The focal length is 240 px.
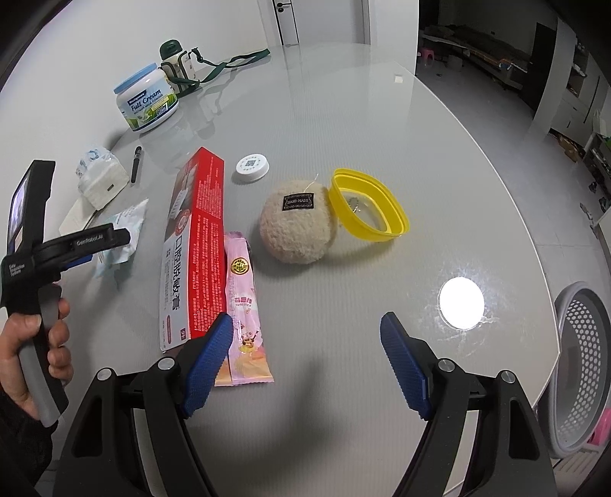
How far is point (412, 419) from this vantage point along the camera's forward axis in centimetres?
13.4

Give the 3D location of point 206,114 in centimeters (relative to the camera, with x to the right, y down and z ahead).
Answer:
(-20.8, -30.5, 38.8)

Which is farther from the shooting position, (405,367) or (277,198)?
(277,198)

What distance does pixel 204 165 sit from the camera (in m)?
0.214

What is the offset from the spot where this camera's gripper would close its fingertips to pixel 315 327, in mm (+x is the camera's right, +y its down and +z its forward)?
(6, 15, 49)

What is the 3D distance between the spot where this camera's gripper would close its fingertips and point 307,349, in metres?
0.052

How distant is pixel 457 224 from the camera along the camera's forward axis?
0.203 meters

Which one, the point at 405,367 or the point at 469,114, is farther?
the point at 469,114

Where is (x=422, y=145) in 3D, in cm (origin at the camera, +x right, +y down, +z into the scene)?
(15.6, -15.6, 26.2)

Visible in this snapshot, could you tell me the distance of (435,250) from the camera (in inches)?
7.62

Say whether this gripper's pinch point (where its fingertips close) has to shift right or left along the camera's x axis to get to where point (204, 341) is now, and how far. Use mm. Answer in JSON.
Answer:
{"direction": "left", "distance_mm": 44}

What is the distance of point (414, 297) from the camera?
178 millimetres

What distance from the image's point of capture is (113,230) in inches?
6.08

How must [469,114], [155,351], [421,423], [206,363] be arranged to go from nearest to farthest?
[206,363], [421,423], [155,351], [469,114]

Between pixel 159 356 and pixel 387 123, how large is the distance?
410 mm

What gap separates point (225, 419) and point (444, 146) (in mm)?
401

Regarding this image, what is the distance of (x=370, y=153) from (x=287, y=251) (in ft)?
0.583

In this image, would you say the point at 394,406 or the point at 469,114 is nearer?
the point at 394,406

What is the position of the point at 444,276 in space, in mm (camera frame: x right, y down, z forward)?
(121, 14, 182)

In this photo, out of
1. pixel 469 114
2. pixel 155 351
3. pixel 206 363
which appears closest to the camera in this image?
pixel 206 363

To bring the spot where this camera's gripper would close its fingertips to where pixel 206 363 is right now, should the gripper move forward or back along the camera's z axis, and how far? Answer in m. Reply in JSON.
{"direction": "back", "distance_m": 0.048}

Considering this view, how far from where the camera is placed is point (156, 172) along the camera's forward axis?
1.034ft

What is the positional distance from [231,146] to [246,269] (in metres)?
0.225

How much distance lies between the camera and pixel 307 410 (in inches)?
5.89

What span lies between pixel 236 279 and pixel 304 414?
11.5 cm

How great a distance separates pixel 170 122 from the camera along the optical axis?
41.5 centimetres

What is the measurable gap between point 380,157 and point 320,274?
0.167 m
